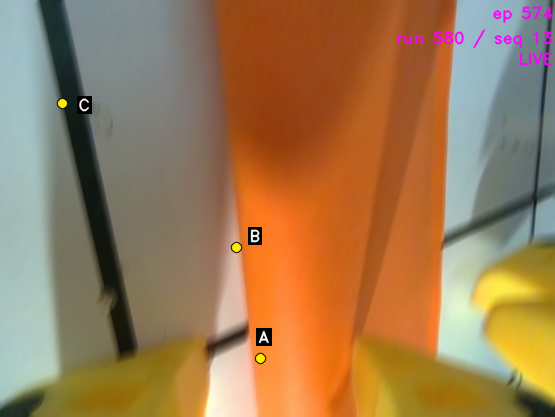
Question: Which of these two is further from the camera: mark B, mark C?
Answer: mark B

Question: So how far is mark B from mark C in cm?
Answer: 4.8

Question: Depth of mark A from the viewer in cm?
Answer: 9.8

